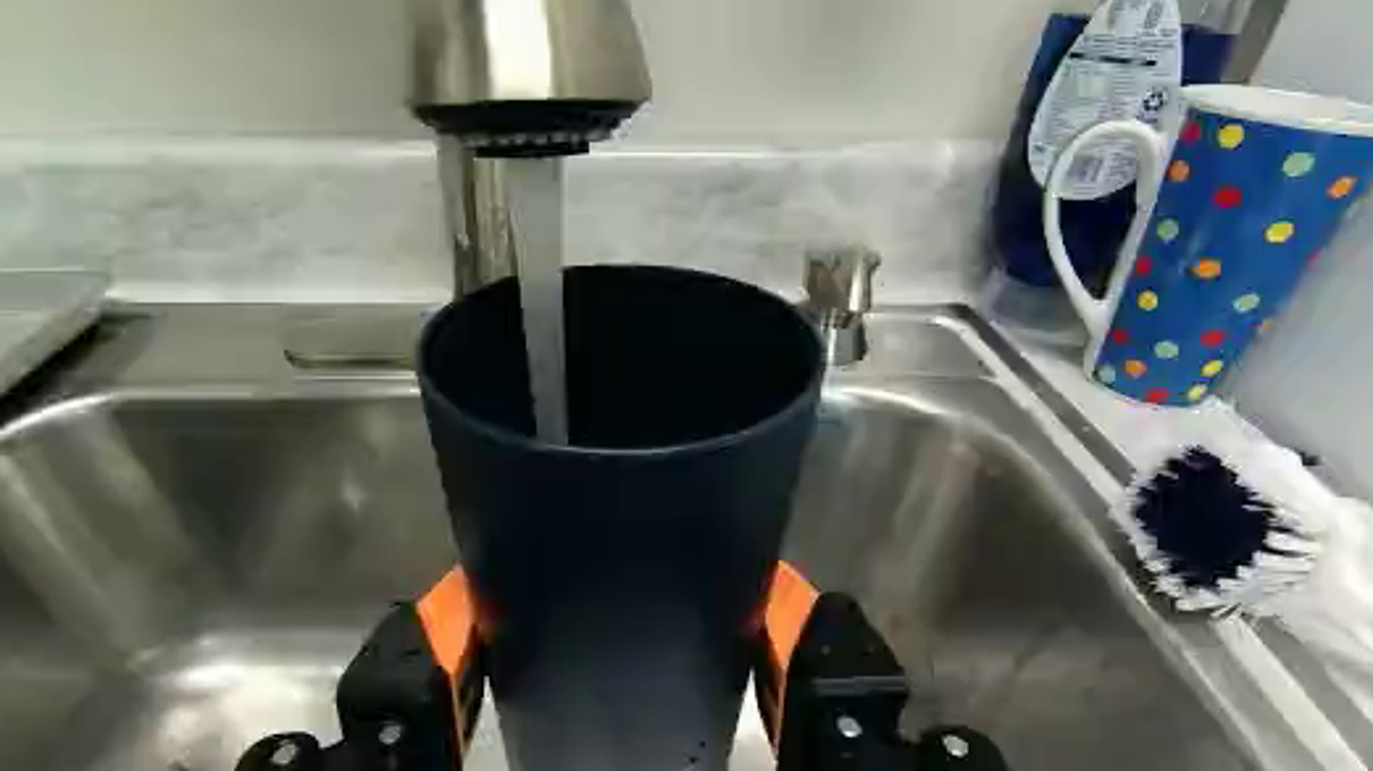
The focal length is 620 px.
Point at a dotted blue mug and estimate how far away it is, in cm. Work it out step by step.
Pixel: (1245, 238)
Edges: (1091, 130), (1295, 283)
Apparent size = sqrt((1295 - 1091)**2 + (283 - 130)**2) = 255 px
True size ~ 11.2 cm
Depth = focal length * true size / apparent size = 620 * 11.2 / 255 = 27.2 cm
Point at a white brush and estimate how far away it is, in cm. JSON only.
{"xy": [1221, 527], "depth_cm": 19.9}
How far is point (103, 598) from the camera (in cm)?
33.1
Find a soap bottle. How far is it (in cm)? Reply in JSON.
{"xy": [1116, 67], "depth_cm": 29.7}
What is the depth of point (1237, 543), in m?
0.19
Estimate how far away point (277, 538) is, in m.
0.36
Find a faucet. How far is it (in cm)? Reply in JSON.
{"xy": [516, 1], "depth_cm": 11.1}
